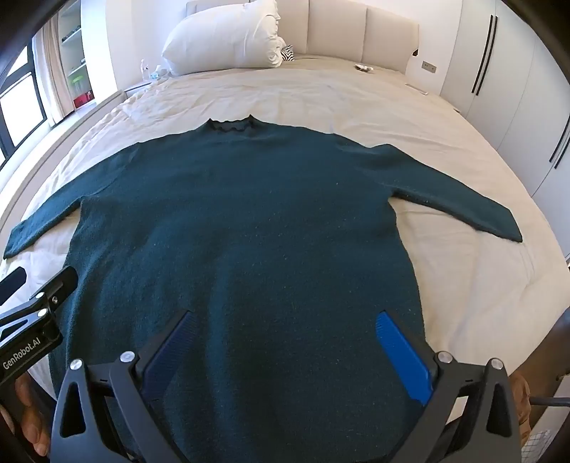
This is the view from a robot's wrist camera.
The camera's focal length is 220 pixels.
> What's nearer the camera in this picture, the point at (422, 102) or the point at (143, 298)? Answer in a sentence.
It looks like the point at (143, 298) is nearer.
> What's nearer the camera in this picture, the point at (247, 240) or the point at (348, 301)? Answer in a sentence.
It looks like the point at (348, 301) is nearer.
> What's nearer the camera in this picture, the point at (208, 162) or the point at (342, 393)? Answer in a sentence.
It looks like the point at (342, 393) is nearer.
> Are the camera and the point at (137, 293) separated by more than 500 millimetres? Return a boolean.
False
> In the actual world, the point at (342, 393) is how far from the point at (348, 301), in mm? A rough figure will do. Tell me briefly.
Somewhere around 84 millimetres.
